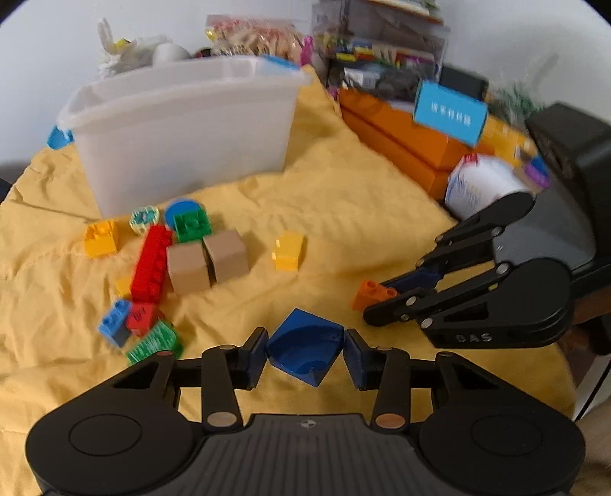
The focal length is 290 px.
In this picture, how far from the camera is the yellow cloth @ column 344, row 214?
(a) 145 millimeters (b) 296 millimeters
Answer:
b
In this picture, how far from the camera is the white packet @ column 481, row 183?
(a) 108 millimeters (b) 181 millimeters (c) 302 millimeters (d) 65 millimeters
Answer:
c
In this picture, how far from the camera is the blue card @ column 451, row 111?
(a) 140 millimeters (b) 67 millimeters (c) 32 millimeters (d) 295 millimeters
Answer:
d
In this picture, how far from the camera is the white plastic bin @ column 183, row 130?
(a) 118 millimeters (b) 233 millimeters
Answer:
b
